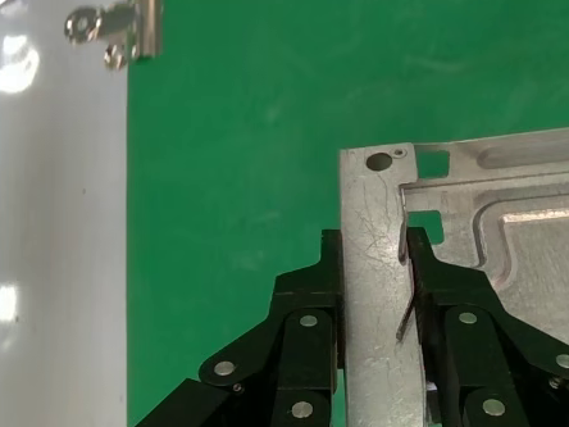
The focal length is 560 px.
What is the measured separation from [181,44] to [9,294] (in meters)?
0.290

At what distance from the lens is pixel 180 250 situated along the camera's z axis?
28.5 centimetres

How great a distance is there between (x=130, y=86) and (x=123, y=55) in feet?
0.127

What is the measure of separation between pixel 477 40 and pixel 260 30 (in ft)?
0.393

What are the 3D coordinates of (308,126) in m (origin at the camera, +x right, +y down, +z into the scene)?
(0.012, -0.043, 0.278)

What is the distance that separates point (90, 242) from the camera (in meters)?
0.473

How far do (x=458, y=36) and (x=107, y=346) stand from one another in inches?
12.99

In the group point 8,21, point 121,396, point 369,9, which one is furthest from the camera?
point 8,21

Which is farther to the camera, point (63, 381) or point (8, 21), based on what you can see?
point (8, 21)

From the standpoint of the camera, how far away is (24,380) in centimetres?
45.5

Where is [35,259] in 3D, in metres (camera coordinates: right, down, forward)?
(-0.212, 0.040, 0.496)

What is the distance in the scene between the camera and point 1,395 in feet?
1.511

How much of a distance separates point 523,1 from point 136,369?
0.249m

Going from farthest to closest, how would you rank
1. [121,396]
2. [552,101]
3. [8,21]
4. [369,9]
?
1. [8,21]
2. [121,396]
3. [369,9]
4. [552,101]

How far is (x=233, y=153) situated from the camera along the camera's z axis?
0.292 meters

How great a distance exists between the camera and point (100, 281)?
454mm

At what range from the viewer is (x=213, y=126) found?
0.304 meters

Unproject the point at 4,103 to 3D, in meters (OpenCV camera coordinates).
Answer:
(-0.279, -0.110, 0.591)

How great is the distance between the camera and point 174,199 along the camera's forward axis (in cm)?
29.9

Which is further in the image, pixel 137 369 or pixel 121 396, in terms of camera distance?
pixel 121 396

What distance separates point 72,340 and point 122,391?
0.068 m

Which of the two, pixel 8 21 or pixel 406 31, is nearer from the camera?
pixel 406 31

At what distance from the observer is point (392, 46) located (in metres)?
0.272
